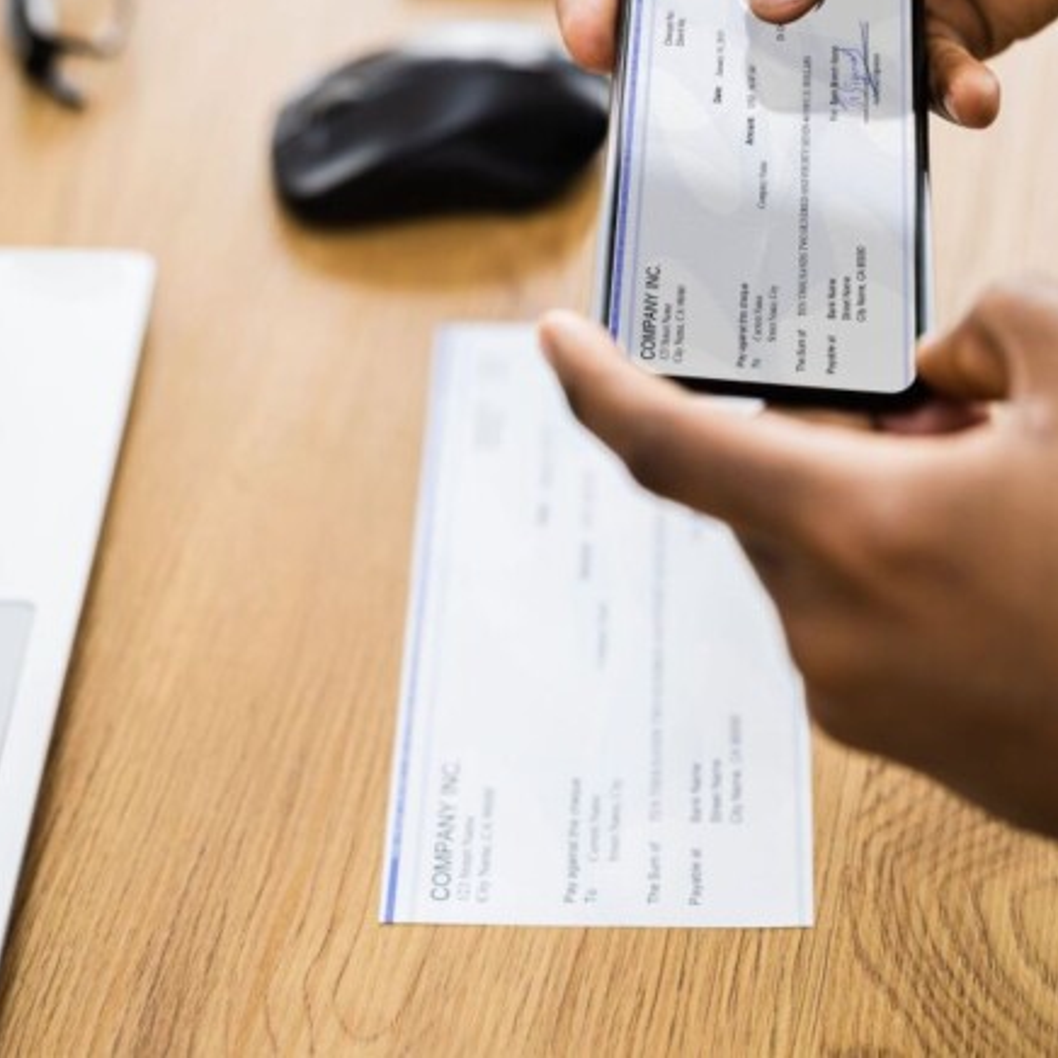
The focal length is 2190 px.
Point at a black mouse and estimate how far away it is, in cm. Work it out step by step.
Position in the image: (440, 127)
Edges: (275, 161), (607, 95)
Apparent size = sqrt((607 - 275)^2 + (161 - 95)^2) = 338 px
Physical size: about 11.7 cm
Distance from the camera = focal length * physical size / apparent size = 2190 * 11.7 / 338 = 75.8 cm
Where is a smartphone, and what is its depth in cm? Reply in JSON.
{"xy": [768, 188], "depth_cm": 63.6}
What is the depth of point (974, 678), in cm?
52.2
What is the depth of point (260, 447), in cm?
71.6
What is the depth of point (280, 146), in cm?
76.8
